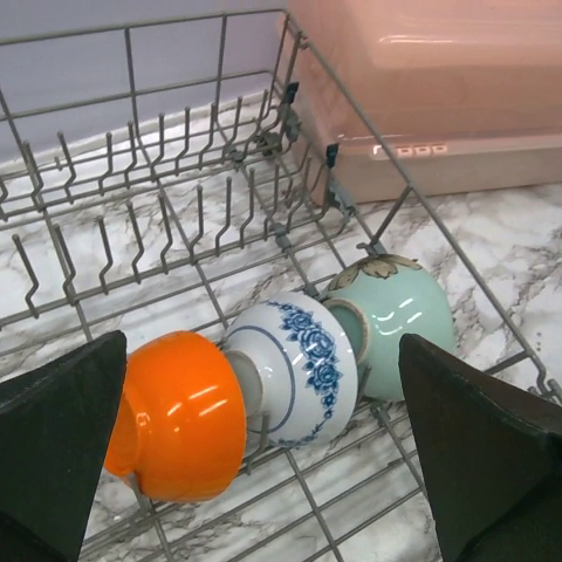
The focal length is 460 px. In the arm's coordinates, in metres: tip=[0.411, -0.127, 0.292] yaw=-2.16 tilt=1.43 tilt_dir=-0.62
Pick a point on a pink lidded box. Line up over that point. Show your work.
Pink lidded box: at (454, 94)
Spot straight below the gripper: (227, 447)
Gap right in the image ~ 0.181 m
Gap up in the image ~ 0.298 m
Image right, in the arm's axes = (cos(yaw), sin(yaw)) = (cos(-2.16), sin(-2.16)) = (-0.556, -0.831)
Image up, in the arm's axes = (-sin(yaw), cos(yaw)) = (0.831, -0.556)
Move = gap right * image right + gap up * image up = 0.181 * (-0.556, -0.831) + 0.298 * (0.831, -0.556) = (0.147, -0.316) m
New position = tip + move = (0.411, -0.127) + (0.147, -0.316) = (0.558, -0.443) m
Length of the move = sqrt(0.147**2 + (-0.316)**2) = 0.349 m
Lined up before the move (within 0.02 m)? 0.349 >= 0.02, so no
